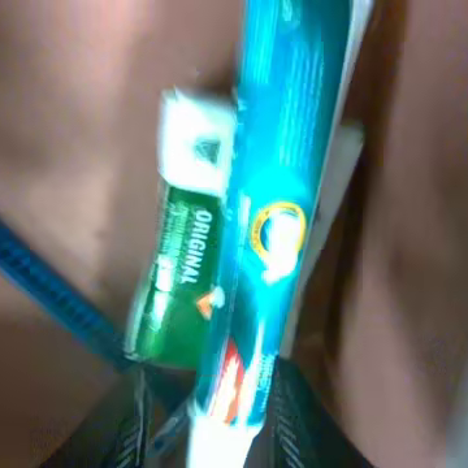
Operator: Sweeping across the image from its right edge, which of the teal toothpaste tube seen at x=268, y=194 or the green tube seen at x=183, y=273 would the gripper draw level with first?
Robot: the teal toothpaste tube
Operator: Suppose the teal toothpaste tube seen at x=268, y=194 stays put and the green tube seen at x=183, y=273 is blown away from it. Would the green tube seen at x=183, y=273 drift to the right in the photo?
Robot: no
